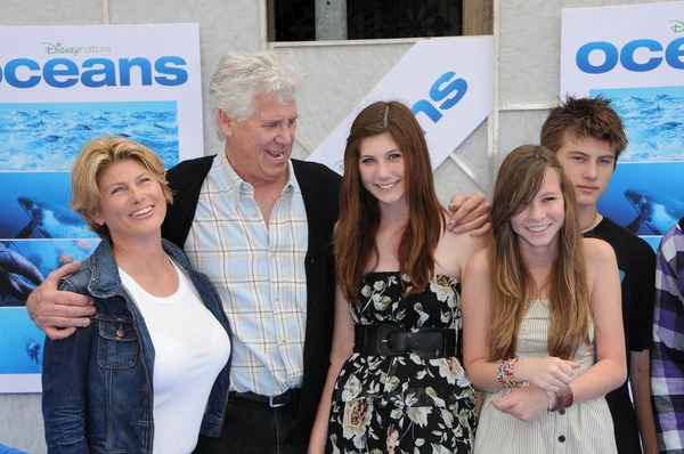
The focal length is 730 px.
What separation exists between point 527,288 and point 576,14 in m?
2.16

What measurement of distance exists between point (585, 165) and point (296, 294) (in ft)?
3.27

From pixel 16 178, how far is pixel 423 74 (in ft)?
7.47

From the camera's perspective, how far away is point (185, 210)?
87.3 inches

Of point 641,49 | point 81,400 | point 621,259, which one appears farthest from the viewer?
point 641,49

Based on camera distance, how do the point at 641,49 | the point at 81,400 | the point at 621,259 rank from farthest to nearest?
1. the point at 641,49
2. the point at 621,259
3. the point at 81,400

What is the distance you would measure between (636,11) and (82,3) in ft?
9.53

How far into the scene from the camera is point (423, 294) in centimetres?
207

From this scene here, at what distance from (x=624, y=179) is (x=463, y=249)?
1958 millimetres

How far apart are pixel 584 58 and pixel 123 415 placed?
2867mm

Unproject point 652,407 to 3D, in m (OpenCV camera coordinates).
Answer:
(0.93, 0.54, 2.18)

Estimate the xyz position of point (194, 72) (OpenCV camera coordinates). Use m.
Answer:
(-0.79, -0.82, 3.87)

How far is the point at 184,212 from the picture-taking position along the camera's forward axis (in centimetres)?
221

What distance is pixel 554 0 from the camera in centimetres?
378

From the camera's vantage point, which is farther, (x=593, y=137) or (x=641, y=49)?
(x=641, y=49)

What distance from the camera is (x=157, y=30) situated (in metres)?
3.86

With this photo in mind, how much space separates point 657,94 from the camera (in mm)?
3652

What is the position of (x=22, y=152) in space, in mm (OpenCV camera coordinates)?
(-1738, -406, 3957)

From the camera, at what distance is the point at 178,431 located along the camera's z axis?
1.96 m

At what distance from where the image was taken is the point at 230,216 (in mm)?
2225

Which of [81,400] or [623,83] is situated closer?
[81,400]

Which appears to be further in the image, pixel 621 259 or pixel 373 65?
pixel 373 65

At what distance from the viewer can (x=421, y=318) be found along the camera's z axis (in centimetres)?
207
